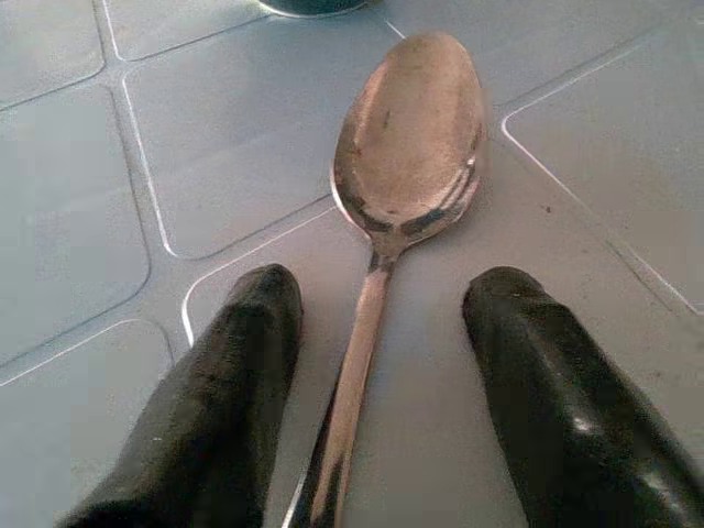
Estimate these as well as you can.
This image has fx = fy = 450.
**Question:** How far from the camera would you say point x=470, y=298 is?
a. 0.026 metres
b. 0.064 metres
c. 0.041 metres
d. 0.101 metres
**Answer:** d

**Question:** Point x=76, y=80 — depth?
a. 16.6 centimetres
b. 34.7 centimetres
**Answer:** a

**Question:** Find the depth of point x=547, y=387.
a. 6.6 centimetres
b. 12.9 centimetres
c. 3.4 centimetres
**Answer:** a

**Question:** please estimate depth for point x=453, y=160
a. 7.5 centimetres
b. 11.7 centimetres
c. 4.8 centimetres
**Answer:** b

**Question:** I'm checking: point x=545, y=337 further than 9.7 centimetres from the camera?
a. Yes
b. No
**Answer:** b

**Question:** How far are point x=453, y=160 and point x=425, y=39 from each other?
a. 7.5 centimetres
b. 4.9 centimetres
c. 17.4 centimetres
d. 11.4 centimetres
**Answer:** b

